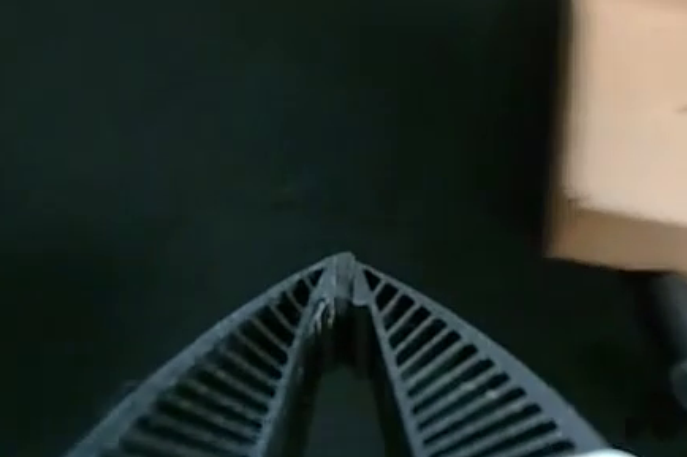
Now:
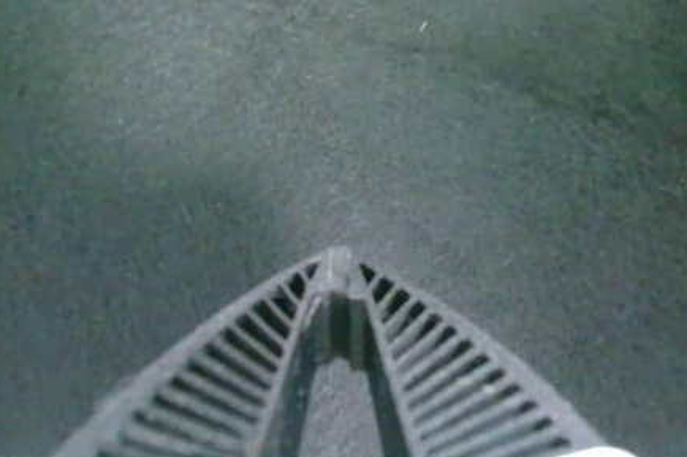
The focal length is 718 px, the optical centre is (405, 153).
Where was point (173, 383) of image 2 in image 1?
on the gripper
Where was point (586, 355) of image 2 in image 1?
hidden
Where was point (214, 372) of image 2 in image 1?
on the gripper
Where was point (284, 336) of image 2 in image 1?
on the gripper
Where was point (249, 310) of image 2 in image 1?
on the gripper
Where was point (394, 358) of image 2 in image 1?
on the gripper
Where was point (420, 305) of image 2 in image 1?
on the gripper
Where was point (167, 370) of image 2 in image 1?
on the gripper
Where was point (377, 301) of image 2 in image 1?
on the gripper
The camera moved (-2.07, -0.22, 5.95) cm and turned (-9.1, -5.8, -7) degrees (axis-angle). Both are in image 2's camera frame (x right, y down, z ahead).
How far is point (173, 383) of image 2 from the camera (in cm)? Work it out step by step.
In image 1: it moves with the camera, so can't triangulate
Estimated depth ≈ 9.2 cm
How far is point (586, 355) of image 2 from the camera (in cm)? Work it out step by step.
In image 1: hidden, so can't triangulate
Estimated depth ≈ 16.7 cm
